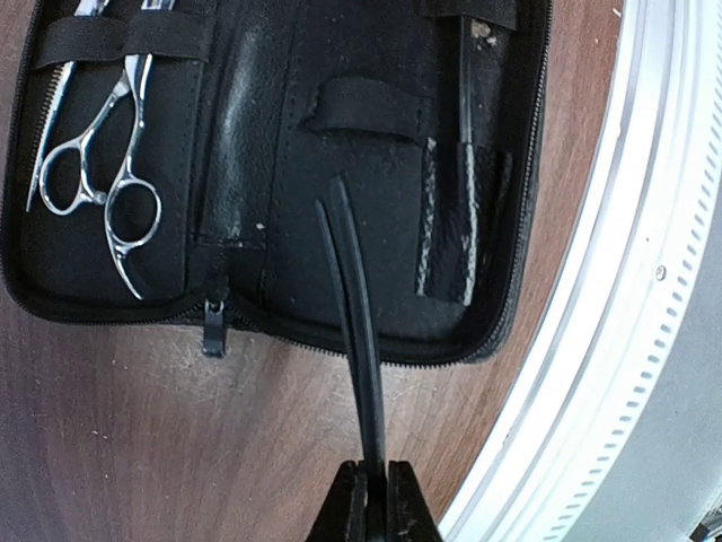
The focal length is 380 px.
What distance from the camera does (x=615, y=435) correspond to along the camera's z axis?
0.209 m

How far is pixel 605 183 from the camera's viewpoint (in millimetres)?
167

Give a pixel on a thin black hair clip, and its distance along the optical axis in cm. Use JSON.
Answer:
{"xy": [357, 328], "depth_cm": 8.7}

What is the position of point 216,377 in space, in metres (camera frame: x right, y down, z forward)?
(-0.065, 0.040, 0.148)

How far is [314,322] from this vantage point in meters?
0.137

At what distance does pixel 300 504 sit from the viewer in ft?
0.564

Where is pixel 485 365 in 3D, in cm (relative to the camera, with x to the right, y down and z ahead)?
(5.6, 4.0, 17.4)

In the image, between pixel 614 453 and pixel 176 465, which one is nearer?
pixel 176 465

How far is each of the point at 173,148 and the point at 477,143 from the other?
0.348ft

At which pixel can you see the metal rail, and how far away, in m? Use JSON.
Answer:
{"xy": [633, 340], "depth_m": 0.193}

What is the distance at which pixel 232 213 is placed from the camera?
0.415ft

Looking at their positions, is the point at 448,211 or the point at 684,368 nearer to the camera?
the point at 448,211

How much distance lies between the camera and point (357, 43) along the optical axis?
0.116 metres

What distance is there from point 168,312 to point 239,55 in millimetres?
97

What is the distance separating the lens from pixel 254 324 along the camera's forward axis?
13.4cm

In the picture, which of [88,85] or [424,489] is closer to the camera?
[88,85]

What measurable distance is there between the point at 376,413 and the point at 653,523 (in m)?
0.417

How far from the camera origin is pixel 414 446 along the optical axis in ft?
0.582

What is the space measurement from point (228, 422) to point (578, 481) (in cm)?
22.8
